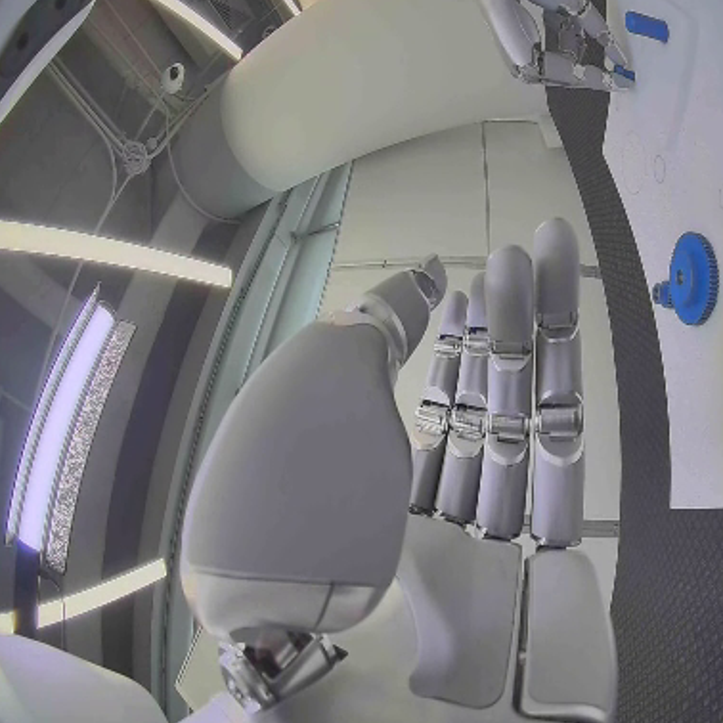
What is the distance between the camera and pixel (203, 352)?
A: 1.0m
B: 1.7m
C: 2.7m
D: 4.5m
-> B
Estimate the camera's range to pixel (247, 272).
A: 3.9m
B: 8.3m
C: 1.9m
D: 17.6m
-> C
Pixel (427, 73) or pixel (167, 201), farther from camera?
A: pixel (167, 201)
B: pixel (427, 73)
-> A
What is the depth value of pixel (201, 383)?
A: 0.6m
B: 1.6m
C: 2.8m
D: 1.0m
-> B
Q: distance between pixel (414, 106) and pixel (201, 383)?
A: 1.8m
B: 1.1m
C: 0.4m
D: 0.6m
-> A
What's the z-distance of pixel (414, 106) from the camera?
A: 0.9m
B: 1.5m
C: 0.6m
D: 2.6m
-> A
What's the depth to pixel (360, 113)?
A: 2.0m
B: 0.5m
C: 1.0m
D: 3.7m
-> C
